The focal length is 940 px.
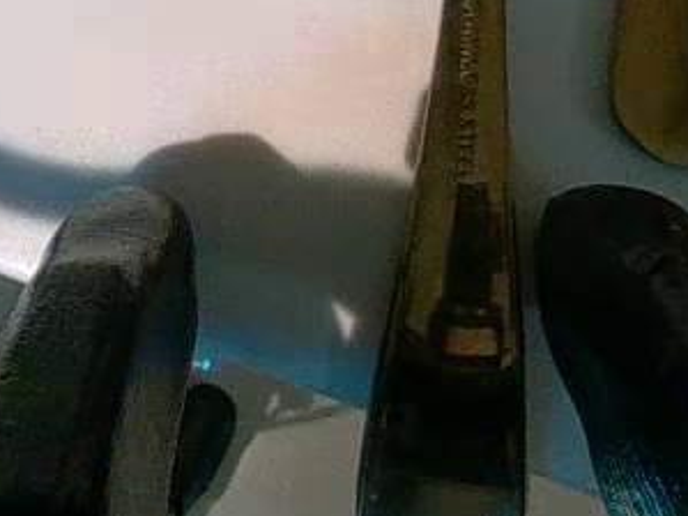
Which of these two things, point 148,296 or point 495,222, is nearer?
point 148,296

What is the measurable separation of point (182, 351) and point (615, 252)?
4.5cm

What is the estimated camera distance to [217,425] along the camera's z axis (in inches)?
31.23

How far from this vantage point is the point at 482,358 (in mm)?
99

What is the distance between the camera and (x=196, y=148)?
0.364 feet

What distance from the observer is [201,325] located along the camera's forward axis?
0.11 meters

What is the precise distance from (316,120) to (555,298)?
3.5 centimetres

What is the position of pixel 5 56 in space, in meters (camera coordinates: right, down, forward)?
(-0.042, -0.025, 0.112)

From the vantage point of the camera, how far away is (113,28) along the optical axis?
0.11m

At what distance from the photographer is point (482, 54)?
10.5 centimetres

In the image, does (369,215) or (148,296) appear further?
(369,215)

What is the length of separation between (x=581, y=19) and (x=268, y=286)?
0.162 ft

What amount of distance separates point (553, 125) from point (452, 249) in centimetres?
2.1

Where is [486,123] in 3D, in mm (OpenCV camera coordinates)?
(16, -16, 107)

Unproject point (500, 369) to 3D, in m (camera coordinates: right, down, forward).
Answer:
(0.016, 0.011, 0.099)

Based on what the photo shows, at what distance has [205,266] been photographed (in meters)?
0.11

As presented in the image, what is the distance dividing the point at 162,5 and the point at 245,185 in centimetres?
2.5

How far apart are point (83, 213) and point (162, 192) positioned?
12 millimetres

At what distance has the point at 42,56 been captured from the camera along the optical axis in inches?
4.41

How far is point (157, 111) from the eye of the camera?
0.11 m

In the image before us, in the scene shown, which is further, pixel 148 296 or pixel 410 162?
pixel 410 162
